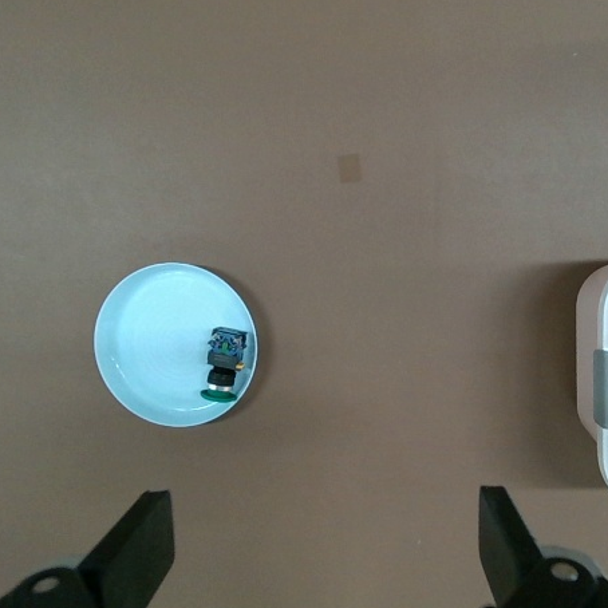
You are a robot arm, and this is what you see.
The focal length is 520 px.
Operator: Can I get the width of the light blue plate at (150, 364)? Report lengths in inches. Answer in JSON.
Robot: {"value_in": 7.3}
